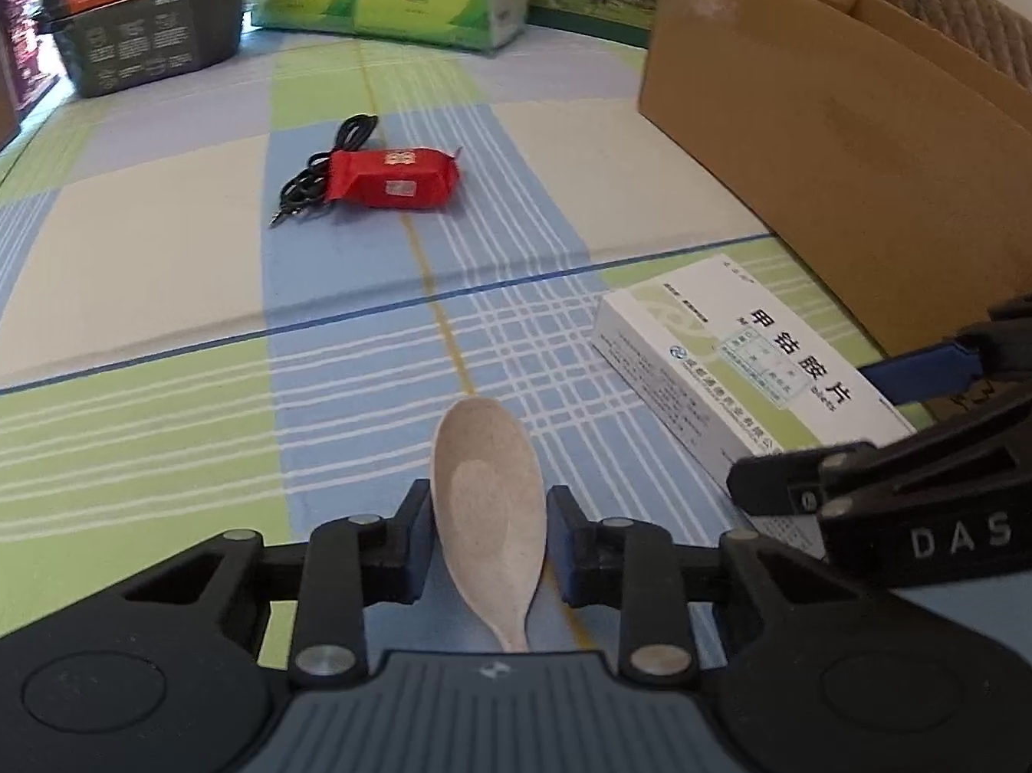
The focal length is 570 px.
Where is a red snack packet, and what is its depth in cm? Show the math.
Location: (418, 176)
Edge pixels: (328, 178), (458, 178)
Apparent span = 458 - 328 = 130 px
Real span ≈ 6.3 cm
Distance = focal length · real span / apparent span = 570 · 6.3 / 130 = 27.6 cm
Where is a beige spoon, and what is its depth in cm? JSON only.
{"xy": [486, 477], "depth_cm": 15.6}
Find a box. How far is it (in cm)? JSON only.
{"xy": [707, 345], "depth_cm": 18.9}
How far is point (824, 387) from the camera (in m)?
0.177
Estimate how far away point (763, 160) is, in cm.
27.1
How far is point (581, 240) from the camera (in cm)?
26.2
